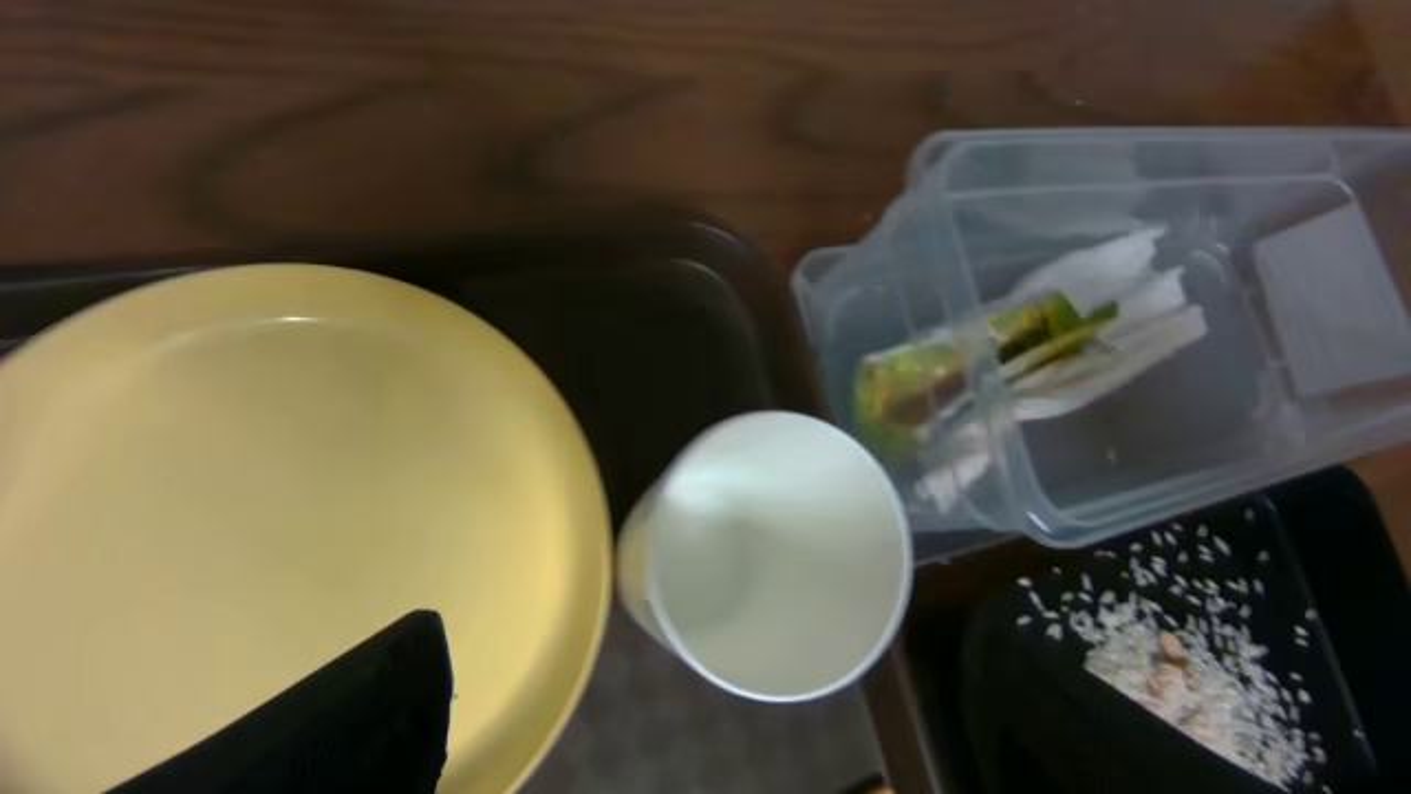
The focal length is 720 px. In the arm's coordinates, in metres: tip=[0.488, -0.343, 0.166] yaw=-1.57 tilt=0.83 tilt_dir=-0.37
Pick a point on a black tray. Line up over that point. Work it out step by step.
Black tray: at (640, 301)
Where the gripper would land: (531, 632)
Offset right in the picture ≈ 0.033 m
Offset up in the picture ≈ 0.126 m
Picture right, in the arm's axes = (cos(yaw), sin(yaw)) = (cos(-1.57), sin(-1.57)) = (0.001, -1.000)
Picture up, in the arm's axes = (-sin(yaw), cos(yaw)) = (1.000, 0.001)
Move = offset right * picture right + offset up * picture up = 0.033 * (0.001, -1.000) + 0.126 * (1.000, 0.001) = (0.126, -0.033) m
New position = tip + move = (0.488, -0.343) + (0.126, -0.033) = (0.614, -0.376) m
Distance to move = sqrt(0.126^2 + (-0.033)^2) = 0.130 m
Lined up to begin with (within 0.02 m)? 0.130 >= 0.02, so no
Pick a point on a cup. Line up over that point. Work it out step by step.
Cup: at (708, 565)
Where the gripper would land: (531, 632)
Offset right in the picture ≈ 0.062 m
Offset up in the picture ≈ 0.024 m
Picture right, in the arm's axes = (cos(yaw), sin(yaw)) = (cos(-1.57), sin(-1.57)) = (0.001, -1.000)
Picture up, in the arm's axes = (-sin(yaw), cos(yaw)) = (1.000, 0.001)
Move = offset right * picture right + offset up * picture up = 0.062 * (0.001, -1.000) + 0.024 * (1.000, 0.001) = (0.024, -0.062) m
New position = tip + move = (0.488, -0.343) + (0.024, -0.062) = (0.512, -0.405) m
Distance to move = sqrt(0.024^2 + (-0.062)^2) = 0.066 m
Lined up to begin with (within 0.02 m)? 0.066 >= 0.02, so no
